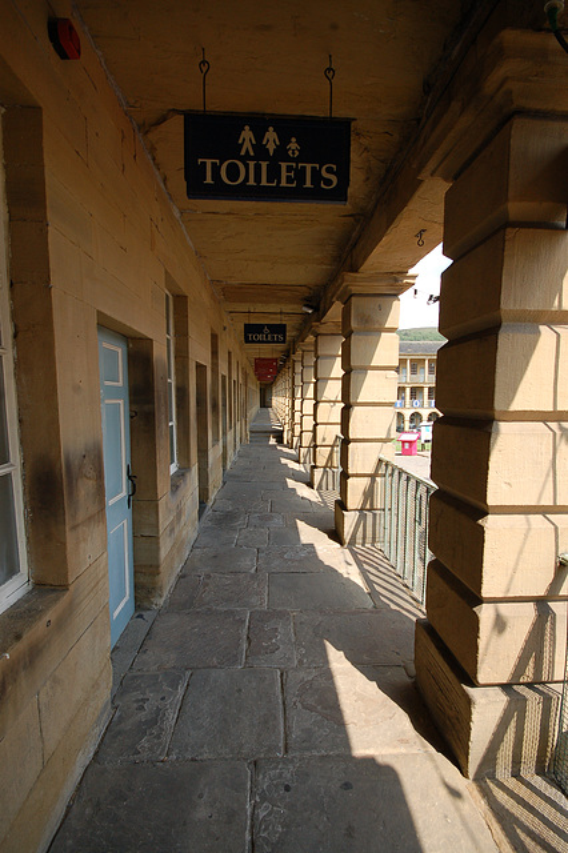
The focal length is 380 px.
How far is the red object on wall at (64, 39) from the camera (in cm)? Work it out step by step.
Opposite edges: (59, 17), (69, 60)
Physical span ≈ 20.7 cm
Apparent span = √((69 - 59)² + (60 - 17)²) = 44 px
Distance from the camera = focal length · physical span / apparent span = 380 · 20.7 / 44 = 178.8 cm
